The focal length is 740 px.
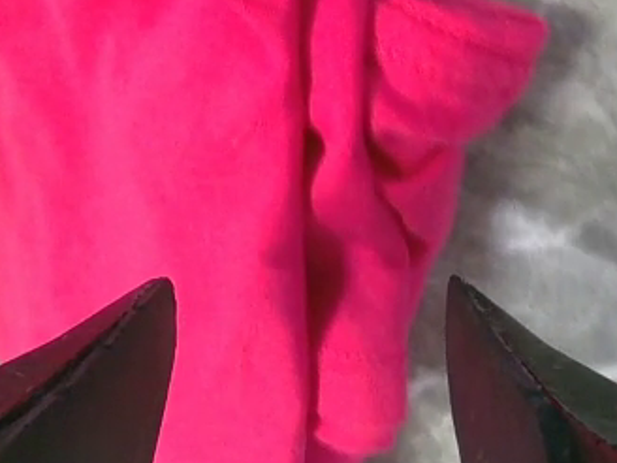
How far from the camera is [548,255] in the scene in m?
0.167

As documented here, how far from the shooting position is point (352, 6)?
0.134 metres

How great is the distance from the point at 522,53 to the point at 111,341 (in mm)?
88

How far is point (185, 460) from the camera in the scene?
0.211 meters

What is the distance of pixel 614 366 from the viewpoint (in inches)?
6.60

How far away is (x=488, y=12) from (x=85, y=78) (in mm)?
102

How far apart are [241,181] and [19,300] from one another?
122mm

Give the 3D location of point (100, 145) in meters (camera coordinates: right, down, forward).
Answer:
(-0.053, -0.022, 0.189)

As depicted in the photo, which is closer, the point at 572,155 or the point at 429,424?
the point at 572,155

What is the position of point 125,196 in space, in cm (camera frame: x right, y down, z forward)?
(-4.6, -0.9, 18.8)

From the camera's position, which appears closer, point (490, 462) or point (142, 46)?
point (490, 462)

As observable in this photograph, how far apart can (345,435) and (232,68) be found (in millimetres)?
92

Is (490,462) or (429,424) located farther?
(429,424)

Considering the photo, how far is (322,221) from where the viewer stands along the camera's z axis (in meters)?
0.156

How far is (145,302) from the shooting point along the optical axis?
13.0 cm

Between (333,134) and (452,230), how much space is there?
0.050 m

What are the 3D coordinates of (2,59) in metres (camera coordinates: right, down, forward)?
(-0.082, -0.046, 0.198)

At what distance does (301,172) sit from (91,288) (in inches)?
3.63

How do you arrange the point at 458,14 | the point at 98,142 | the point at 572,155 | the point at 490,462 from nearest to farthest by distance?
1. the point at 490,462
2. the point at 458,14
3. the point at 572,155
4. the point at 98,142

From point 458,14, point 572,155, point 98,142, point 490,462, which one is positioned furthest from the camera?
point 98,142

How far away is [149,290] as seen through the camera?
0.450ft

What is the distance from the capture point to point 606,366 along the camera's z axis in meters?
0.169

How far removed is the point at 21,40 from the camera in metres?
0.192
